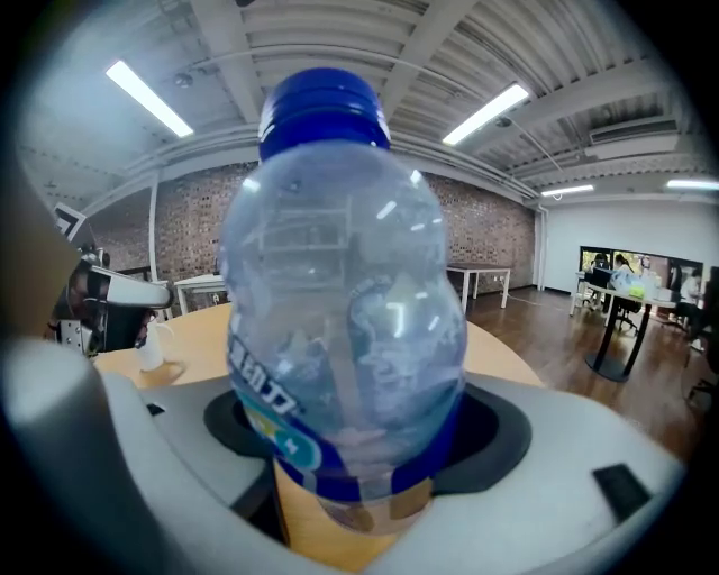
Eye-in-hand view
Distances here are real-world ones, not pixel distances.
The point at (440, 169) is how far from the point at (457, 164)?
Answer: around 30.1 cm
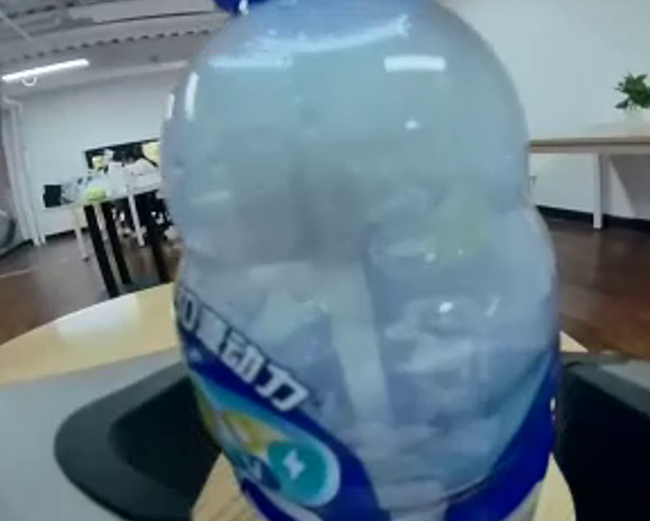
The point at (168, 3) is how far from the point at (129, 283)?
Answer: around 270.5 cm
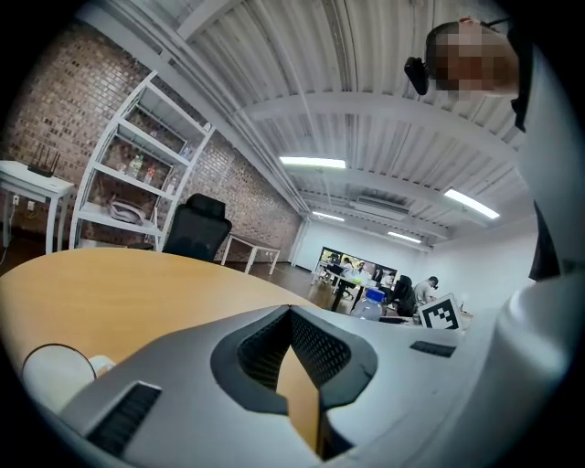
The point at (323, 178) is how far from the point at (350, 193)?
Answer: around 106.8 cm
